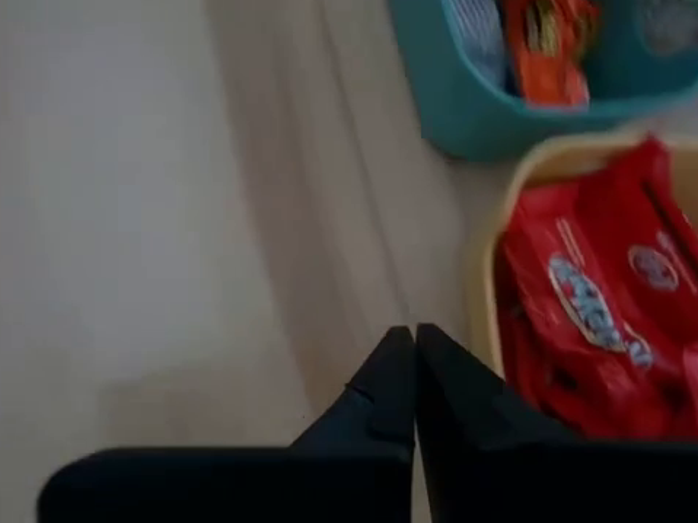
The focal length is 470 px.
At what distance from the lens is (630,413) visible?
0.461 feet

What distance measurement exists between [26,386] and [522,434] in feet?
0.540

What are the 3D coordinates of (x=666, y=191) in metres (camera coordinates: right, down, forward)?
(0.106, -0.023, 0.155)

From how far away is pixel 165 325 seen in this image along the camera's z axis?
0.561 ft

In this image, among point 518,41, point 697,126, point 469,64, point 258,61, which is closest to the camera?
point 469,64

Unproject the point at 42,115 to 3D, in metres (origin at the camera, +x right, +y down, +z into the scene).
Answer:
(-0.116, -0.055, 0.180)

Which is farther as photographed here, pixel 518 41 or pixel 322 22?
pixel 322 22

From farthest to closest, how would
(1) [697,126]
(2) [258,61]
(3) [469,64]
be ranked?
1. (1) [697,126]
2. (2) [258,61]
3. (3) [469,64]

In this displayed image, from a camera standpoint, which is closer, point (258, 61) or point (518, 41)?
point (518, 41)

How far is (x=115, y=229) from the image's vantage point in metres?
0.176

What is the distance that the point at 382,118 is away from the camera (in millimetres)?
208

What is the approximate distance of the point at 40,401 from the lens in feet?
0.518

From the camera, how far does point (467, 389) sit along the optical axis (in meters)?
0.072

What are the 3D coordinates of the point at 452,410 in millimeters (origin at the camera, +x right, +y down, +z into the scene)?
(15, 21, 68)

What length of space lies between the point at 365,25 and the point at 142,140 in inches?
4.42

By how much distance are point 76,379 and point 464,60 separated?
16.8 centimetres

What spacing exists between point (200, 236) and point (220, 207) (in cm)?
1.4

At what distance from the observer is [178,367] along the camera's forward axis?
168mm

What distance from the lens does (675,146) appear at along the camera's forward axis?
0.523 feet

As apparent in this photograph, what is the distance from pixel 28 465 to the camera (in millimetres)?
153

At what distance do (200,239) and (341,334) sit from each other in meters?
0.065

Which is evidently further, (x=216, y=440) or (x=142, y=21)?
(x=142, y=21)
